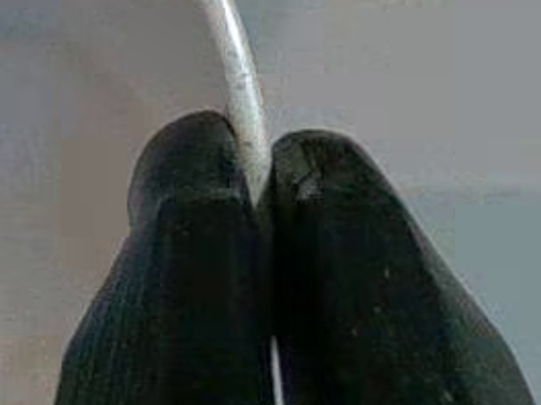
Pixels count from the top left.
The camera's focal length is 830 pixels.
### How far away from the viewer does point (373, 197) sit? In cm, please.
7.7

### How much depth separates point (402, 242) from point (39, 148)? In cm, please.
7.5

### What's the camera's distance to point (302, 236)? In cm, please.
7.6

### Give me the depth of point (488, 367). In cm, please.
6.6

